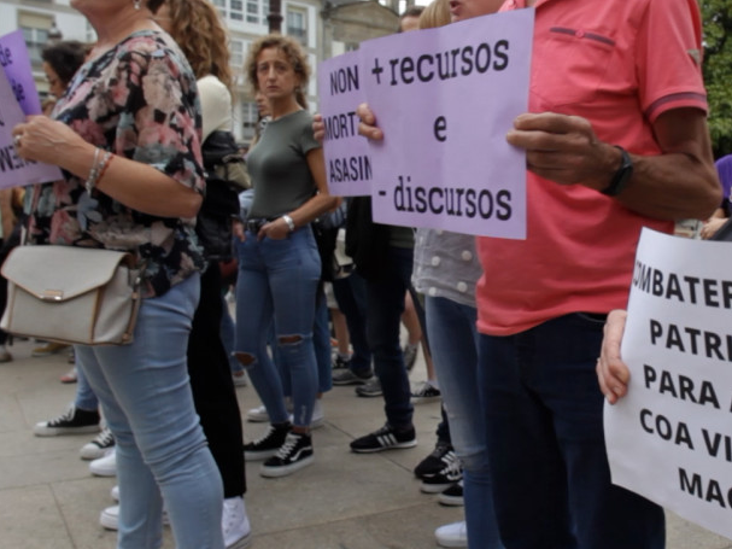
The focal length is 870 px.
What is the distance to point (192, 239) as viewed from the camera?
2738 mm

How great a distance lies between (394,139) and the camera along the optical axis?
7.02ft

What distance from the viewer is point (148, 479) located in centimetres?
294

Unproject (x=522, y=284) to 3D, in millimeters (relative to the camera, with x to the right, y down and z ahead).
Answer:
(336, 21, 1832)

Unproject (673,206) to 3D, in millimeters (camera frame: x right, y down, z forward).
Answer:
(645, -142, 1748)

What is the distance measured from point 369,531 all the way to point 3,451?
93.0 inches

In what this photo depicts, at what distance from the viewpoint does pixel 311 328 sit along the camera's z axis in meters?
4.41

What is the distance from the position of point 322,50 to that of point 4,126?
6074 centimetres

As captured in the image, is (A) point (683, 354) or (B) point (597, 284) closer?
(A) point (683, 354)

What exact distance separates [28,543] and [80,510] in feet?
1.21

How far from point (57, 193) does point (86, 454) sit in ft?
8.02

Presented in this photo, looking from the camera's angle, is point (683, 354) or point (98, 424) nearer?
point (683, 354)

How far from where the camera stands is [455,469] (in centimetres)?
406

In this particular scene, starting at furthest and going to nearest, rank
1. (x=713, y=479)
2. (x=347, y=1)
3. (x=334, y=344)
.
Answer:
(x=347, y=1) → (x=334, y=344) → (x=713, y=479)

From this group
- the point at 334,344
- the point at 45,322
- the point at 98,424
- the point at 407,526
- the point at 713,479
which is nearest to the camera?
the point at 713,479

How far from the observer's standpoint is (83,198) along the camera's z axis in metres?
2.62

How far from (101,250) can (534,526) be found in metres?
1.42

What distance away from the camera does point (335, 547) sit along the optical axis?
3.46 metres

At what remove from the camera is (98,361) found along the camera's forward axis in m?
2.70

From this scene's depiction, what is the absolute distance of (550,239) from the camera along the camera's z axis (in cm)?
180

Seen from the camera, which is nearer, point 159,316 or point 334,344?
point 159,316

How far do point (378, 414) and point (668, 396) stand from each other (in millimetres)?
4448

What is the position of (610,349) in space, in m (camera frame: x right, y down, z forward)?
(0.40, 0.12, 1.38)
